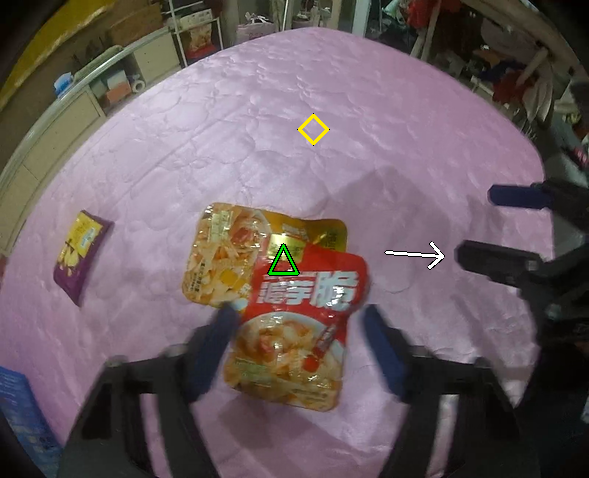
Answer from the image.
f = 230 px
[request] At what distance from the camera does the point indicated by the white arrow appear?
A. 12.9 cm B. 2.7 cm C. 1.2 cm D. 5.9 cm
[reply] A.
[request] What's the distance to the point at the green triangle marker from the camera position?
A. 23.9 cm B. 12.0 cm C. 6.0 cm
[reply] B.
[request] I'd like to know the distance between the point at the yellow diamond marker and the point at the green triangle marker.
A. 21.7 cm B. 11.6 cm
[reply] B.
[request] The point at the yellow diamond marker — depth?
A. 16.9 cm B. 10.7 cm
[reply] A.
